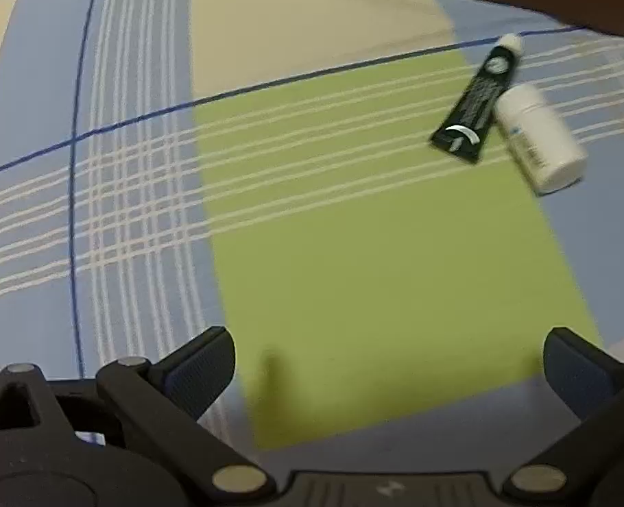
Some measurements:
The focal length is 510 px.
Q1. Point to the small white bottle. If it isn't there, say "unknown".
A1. 540,139

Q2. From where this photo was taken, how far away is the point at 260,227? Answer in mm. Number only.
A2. 233

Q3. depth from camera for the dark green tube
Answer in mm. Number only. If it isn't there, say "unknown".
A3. 235

